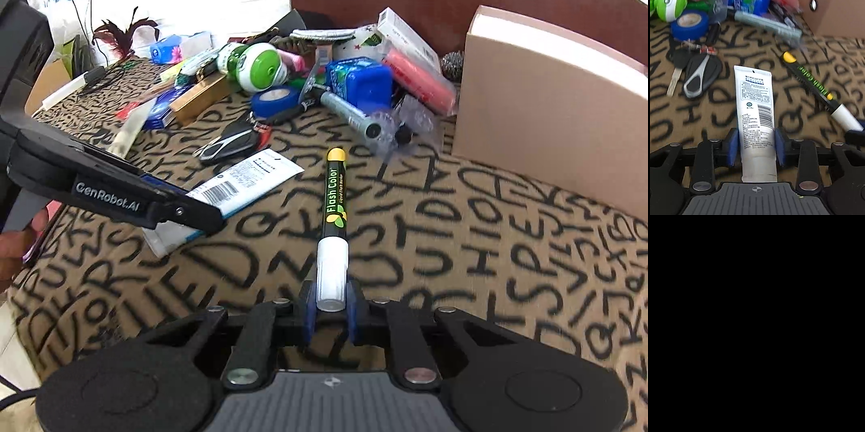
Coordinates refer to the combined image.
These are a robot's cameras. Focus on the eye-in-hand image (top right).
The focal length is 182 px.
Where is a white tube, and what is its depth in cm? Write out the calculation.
Position in the image: (753, 101)
Edges: (738, 125), (774, 122)
Apparent size = √((774 - 738)² + (125 - 122)²) = 36 px
Actual size ≈ 3.0 cm
Depth = focal length · actual size / apparent size = 182 · 3.0 / 36 = 15.2 cm
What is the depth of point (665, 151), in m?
0.087
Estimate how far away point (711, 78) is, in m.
0.195
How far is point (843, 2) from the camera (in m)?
0.245
